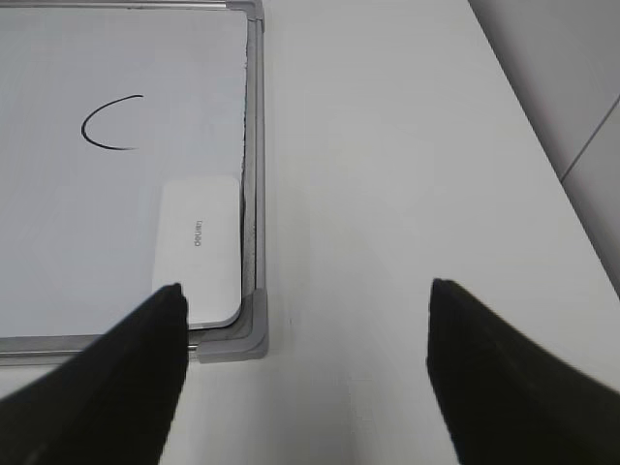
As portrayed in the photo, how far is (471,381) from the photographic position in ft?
0.316

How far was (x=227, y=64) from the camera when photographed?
1.702 ft

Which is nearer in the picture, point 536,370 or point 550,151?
point 536,370

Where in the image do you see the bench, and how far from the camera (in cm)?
(407,194), 42.8 cm

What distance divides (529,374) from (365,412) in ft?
0.838

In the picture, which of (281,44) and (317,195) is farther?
(281,44)

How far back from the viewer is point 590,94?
421 millimetres

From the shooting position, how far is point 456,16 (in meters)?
0.613

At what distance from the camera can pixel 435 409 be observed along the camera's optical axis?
1.033 feet

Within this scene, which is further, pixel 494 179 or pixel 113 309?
pixel 494 179

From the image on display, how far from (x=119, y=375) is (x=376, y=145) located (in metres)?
0.407

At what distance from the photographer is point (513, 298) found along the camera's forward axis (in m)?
0.369

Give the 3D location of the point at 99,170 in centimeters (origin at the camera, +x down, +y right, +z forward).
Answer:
(-3.9, -18.7, 41.9)

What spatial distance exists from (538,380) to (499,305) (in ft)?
1.018

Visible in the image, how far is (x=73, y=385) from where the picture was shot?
0.075 m

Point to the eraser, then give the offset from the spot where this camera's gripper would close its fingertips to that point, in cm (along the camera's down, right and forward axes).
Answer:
(198,246), offset (-0.2, -8.5, 23.8)

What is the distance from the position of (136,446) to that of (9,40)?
58.0cm

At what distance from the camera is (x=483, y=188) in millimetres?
437

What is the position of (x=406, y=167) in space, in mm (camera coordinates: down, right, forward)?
(-45, 89, 449)
